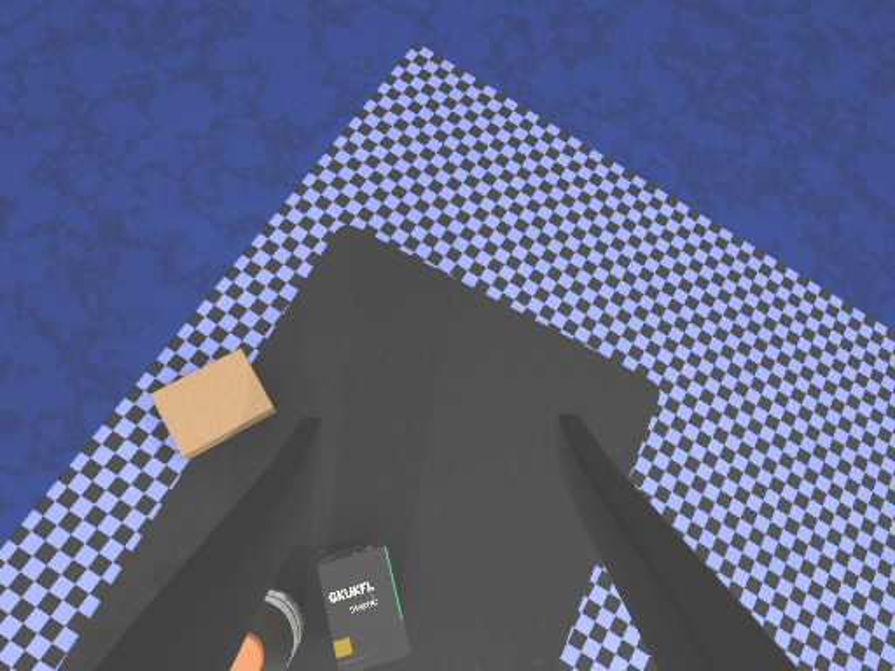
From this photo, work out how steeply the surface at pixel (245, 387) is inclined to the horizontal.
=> 0°
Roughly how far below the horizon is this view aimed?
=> 71°
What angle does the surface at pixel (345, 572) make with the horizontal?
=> 0°
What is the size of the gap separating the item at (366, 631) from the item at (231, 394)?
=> 13 cm
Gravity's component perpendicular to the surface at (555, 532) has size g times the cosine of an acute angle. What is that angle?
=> 0°
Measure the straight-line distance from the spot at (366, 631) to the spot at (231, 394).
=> 25 cm
